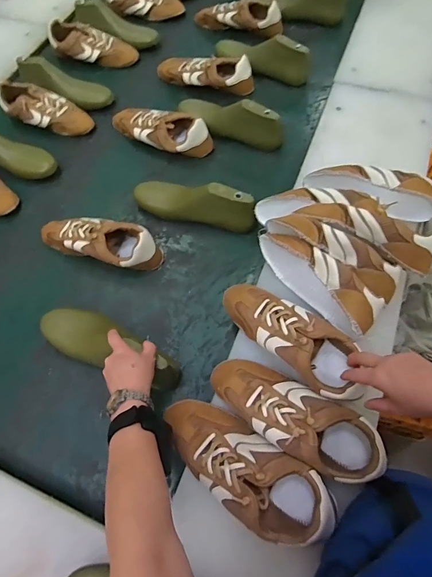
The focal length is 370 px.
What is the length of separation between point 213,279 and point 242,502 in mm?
382

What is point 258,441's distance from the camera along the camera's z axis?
1.730ft

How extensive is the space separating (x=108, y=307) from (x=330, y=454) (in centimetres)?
46.0

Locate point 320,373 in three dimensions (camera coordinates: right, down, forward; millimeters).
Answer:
(161, 131, 573)

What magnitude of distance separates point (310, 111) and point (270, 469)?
81.8 cm

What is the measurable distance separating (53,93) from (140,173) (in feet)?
1.069

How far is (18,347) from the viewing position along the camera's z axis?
0.679 m

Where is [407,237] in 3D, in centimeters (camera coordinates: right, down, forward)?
(28.7, -7.8, 55.1)

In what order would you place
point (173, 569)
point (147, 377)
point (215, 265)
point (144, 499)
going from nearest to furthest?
point (173, 569), point (144, 499), point (147, 377), point (215, 265)

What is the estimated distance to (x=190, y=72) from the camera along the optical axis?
914 mm

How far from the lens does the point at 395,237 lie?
561 millimetres

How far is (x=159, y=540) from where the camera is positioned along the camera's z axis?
1.074 feet

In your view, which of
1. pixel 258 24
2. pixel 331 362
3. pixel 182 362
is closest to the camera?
pixel 331 362

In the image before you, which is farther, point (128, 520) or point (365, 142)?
point (365, 142)

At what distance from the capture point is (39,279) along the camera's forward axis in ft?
2.424

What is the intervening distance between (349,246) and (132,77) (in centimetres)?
81.9

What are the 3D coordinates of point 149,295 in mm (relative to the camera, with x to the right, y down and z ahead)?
(-131, 13, 717)

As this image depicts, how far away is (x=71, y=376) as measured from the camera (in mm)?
642

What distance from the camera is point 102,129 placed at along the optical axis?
0.911 m

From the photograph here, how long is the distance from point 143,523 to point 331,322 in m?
0.406

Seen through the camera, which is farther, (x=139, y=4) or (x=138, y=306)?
(x=139, y=4)

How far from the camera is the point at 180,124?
84.7 cm
